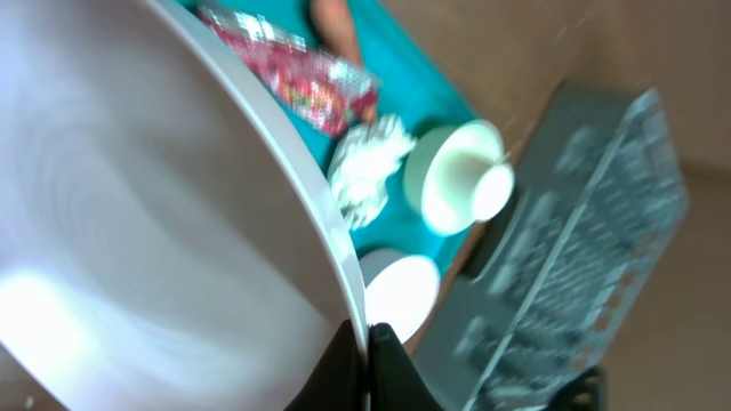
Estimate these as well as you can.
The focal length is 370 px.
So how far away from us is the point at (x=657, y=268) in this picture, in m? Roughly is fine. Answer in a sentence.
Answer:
The z-distance from the camera to the point at (x=657, y=268) is 0.91 meters.
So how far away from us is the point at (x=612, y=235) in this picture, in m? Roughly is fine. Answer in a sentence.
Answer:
The z-distance from the camera to the point at (x=612, y=235) is 0.72 meters.
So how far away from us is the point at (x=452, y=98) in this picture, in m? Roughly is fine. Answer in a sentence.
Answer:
The z-distance from the camera to the point at (x=452, y=98) is 0.41 meters.
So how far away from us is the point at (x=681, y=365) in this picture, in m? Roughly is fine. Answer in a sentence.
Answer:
The z-distance from the camera to the point at (x=681, y=365) is 0.82 meters.
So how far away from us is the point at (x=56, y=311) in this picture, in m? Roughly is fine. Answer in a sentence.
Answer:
The z-distance from the camera to the point at (x=56, y=311) is 0.14 meters.
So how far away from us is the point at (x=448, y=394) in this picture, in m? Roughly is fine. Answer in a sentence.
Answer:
The z-distance from the camera to the point at (x=448, y=394) is 0.50 meters.
